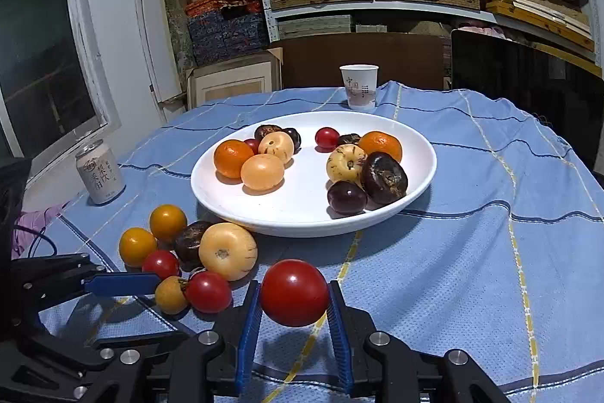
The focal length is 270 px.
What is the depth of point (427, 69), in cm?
99.8
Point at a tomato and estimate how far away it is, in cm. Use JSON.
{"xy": [295, 292], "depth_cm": 10.3}
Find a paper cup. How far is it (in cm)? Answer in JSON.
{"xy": [359, 85], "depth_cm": 42.8}
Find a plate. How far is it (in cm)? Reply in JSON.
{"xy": [417, 186], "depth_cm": 20.3}
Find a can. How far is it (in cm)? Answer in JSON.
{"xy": [99, 177], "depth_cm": 31.1}
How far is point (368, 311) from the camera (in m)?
0.16
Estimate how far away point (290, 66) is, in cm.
122.9
